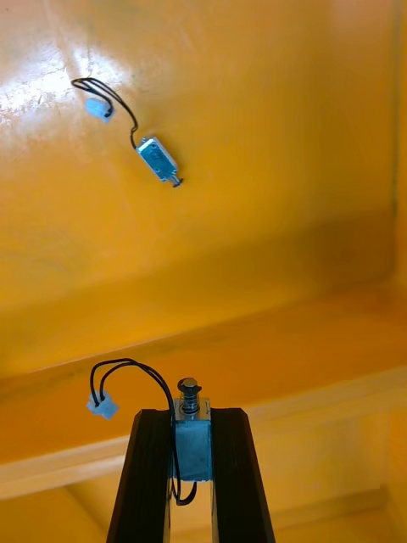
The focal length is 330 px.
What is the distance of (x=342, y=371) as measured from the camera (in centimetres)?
17.7

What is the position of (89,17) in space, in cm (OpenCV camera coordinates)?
(-4.7, -10.8, 14.5)

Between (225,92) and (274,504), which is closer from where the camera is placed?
(225,92)

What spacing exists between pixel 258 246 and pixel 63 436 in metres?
0.160

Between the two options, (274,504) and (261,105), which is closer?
(261,105)

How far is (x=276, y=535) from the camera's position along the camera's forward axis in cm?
36.9

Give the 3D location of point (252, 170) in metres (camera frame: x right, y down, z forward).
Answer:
(0.031, -0.051, 0.182)

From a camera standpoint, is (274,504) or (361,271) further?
(274,504)

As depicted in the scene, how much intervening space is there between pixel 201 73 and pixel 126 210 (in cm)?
8.0

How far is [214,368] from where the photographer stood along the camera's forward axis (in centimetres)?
20.3

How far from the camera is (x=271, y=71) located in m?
0.160

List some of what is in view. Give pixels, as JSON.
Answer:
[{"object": "looped black wire", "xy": [149, 370]}]

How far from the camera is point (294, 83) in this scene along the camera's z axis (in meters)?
0.163

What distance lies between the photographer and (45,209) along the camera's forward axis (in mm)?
183

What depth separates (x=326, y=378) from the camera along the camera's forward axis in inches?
6.91

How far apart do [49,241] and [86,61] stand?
9.6 centimetres

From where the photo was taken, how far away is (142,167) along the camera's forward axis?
6.96 inches
